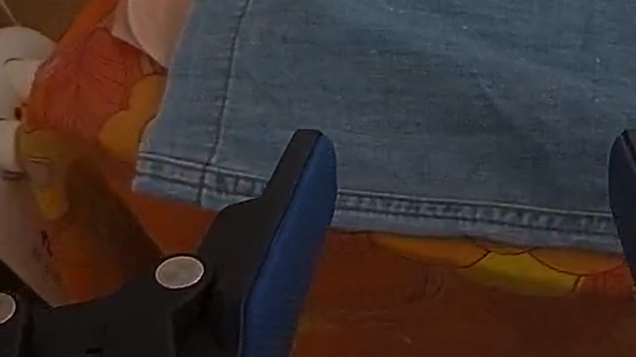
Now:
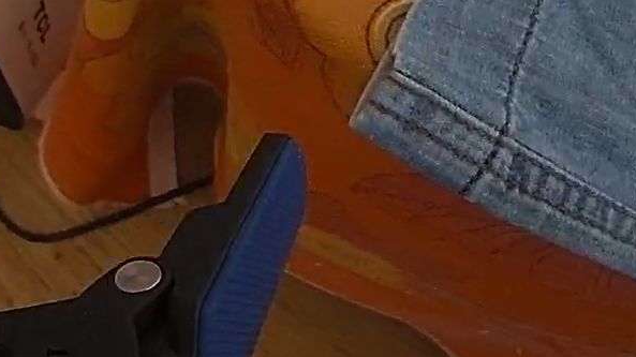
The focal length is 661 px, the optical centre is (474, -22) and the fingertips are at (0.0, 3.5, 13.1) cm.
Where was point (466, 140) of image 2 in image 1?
[185, 175]
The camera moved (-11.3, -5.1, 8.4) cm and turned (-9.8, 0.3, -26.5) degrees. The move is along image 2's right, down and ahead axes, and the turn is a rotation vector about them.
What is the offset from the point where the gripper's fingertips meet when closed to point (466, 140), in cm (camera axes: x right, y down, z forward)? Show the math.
Match in image 1: (185, 175)
Lens distortion: too large to triangulate
Depth by eye ~ 13.3 cm
Right of the camera = (x - centre x) * depth / focal length = (466 - 474) * 13.3 / 661 = -0.2 cm
Down from the camera = (y - centre y) * depth / focal length = (140 - (-22)) * 13.3 / 661 = 3.3 cm
From the fingertips = (right, down, depth) - fingertips = (-0.2, 3.3, 13.3) - (0.0, 3.5, 13.1) = (-0.2, -0.2, 0.2) cm
Between the fingers? yes
